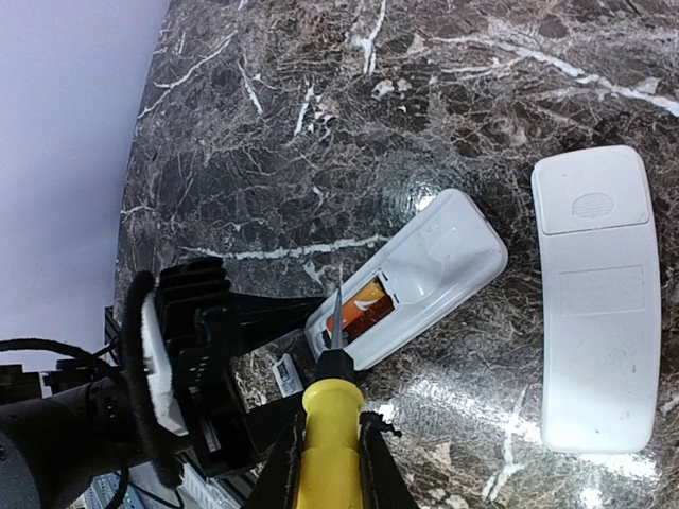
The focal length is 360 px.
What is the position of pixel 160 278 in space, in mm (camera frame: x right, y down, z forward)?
(-55, 8, 109)

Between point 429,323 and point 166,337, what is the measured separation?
4.81 inches

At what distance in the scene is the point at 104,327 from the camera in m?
0.591

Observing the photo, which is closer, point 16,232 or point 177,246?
point 177,246

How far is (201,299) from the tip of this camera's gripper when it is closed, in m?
0.059

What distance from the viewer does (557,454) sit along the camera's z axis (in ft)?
0.450

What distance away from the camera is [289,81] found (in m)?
0.272

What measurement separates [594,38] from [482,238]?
0.408ft

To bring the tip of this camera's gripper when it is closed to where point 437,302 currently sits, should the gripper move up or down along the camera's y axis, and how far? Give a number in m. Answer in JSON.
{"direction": "up", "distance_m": 0.029}

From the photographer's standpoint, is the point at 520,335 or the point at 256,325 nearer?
the point at 520,335

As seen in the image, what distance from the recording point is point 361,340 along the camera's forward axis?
0.640ft

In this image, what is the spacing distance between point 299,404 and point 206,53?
0.398 m

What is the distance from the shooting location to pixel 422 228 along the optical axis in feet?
0.575

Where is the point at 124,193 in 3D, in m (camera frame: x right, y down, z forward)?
(-0.340, -0.102, 0.532)

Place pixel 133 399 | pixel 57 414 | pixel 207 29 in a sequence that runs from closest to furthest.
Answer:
pixel 133 399 < pixel 57 414 < pixel 207 29

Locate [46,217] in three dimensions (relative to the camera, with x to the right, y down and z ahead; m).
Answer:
(-0.473, -0.062, 0.477)

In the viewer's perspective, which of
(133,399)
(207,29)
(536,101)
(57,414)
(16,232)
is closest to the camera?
(133,399)

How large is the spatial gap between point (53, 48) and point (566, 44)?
0.688 m

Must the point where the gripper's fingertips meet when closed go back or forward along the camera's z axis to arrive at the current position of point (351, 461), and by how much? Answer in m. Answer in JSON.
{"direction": "back", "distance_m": 0.021}

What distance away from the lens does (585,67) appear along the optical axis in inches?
5.23

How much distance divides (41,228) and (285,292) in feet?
1.639

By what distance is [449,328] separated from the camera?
7.18 inches

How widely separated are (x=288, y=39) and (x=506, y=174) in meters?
0.222

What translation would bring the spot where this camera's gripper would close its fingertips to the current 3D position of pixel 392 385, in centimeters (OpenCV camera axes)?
(3.7, 2.5, 11.0)

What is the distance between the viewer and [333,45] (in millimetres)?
241

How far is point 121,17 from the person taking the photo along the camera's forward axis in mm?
484

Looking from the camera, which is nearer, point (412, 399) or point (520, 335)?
point (520, 335)
